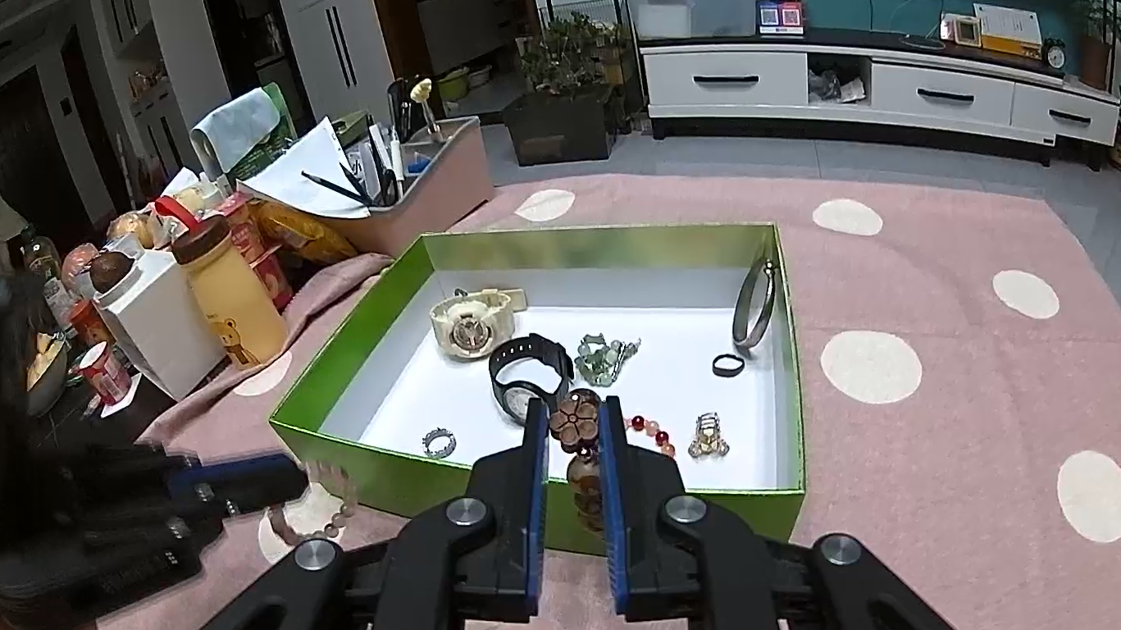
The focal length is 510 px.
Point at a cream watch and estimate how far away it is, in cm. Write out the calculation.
Pixel: (471, 323)
Edge pixels: (432, 328), (514, 321)
Size in the image = sqrt((514 - 432)^2 + (328 - 321)^2) = 82 px
Actual size: about 6.1 cm
Depth = focal length * actual size / size in the image = 510 * 6.1 / 82 = 37.9 cm
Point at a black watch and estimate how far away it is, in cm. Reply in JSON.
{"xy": [512, 397], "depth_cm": 29.8}
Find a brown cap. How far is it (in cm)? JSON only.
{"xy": [212, 230], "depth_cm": 35.5}
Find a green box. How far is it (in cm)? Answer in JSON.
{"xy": [380, 382], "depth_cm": 34.4}
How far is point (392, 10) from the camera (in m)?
2.288
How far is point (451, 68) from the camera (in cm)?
308.2
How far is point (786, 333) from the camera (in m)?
0.252
